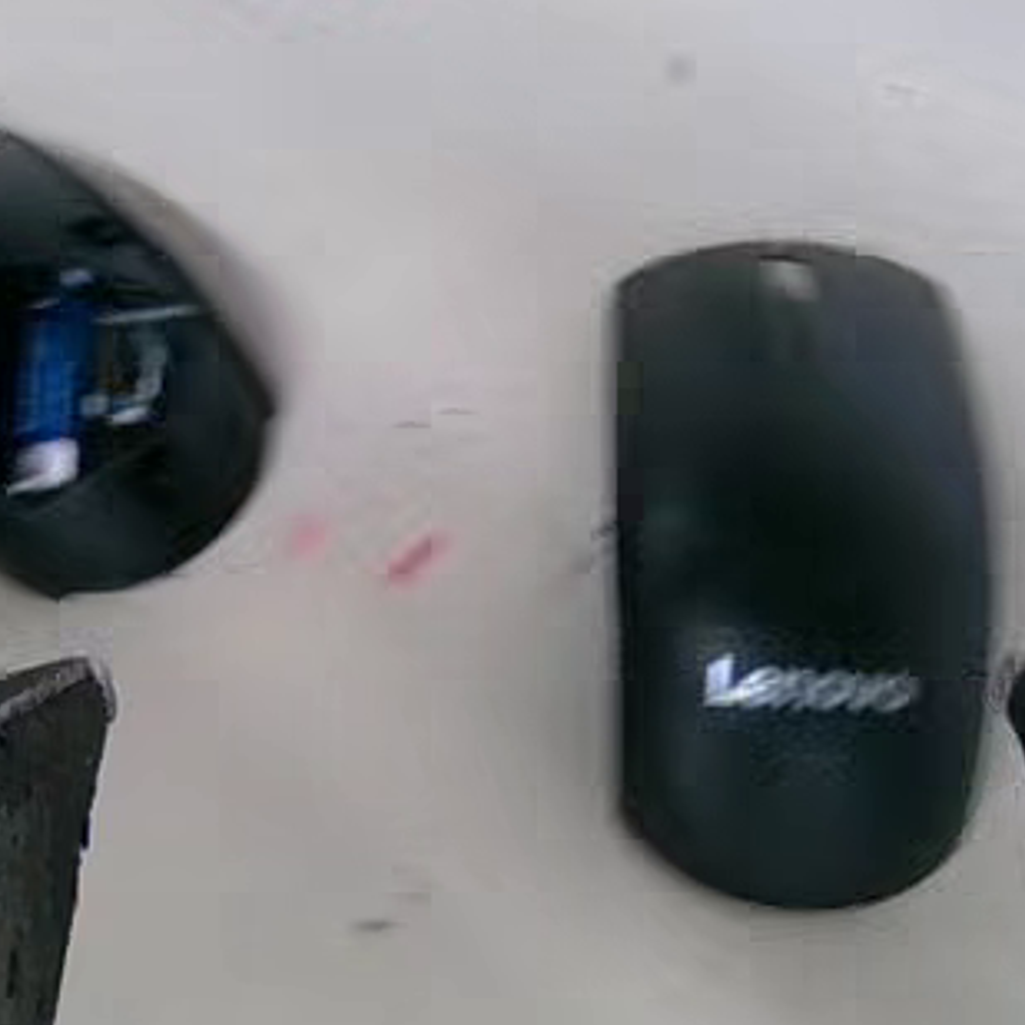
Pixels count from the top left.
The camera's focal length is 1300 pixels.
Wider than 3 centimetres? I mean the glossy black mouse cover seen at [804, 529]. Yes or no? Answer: Yes.
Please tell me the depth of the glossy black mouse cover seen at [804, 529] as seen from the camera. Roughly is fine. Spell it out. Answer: Nineteen centimetres.
